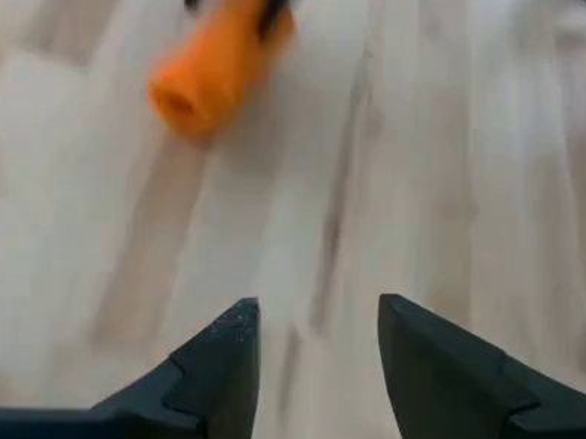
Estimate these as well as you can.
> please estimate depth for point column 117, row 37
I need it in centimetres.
approx. 31 centimetres
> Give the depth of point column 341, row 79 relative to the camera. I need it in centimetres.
approx. 36 centimetres
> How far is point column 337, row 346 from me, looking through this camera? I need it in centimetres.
approx. 27 centimetres
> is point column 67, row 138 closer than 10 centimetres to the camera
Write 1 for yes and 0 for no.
0
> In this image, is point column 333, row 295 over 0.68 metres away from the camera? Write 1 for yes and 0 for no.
0
